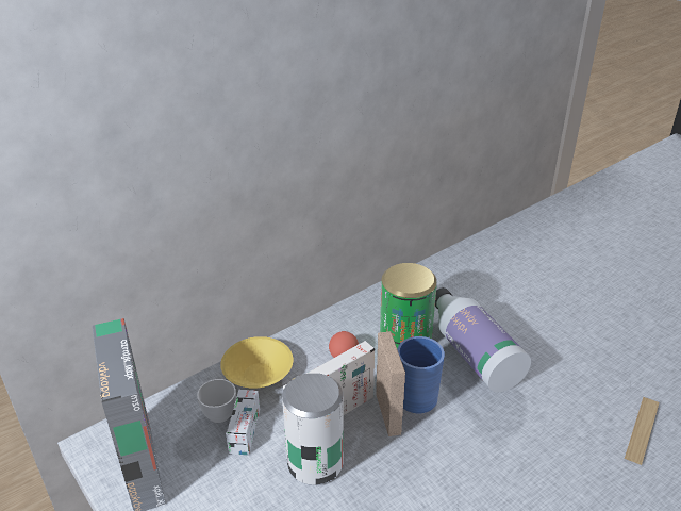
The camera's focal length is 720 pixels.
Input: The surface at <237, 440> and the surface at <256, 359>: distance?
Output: 15.9cm
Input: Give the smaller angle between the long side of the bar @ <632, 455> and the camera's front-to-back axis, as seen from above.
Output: 30 degrees
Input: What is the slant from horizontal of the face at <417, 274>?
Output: 0 degrees
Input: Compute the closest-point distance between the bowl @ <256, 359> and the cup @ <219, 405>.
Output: 1.1cm
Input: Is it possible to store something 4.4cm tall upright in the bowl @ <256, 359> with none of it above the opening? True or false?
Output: false
